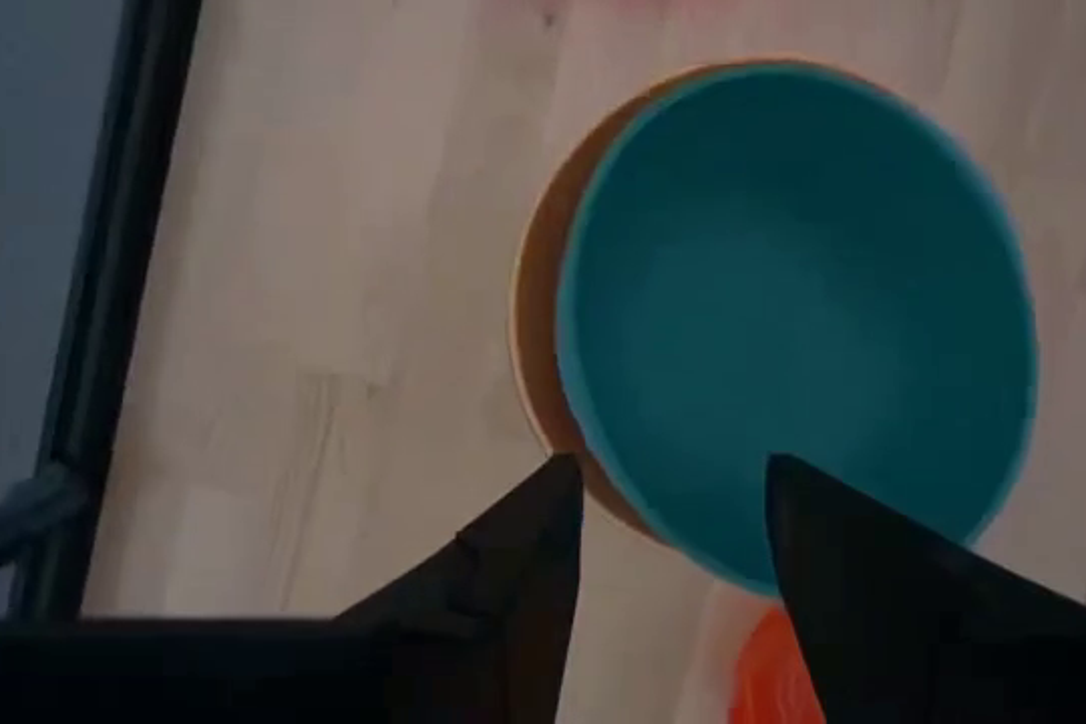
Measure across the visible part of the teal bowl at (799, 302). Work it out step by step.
True span: about 16.0 cm
Opposite edges: (526, 394), (1019, 252)
Span in pixels = sqrt((1019 - 526)^2 + (394 - 252)^2) = 513 px
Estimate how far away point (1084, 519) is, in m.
0.304
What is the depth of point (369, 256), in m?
0.304
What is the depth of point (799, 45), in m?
0.294
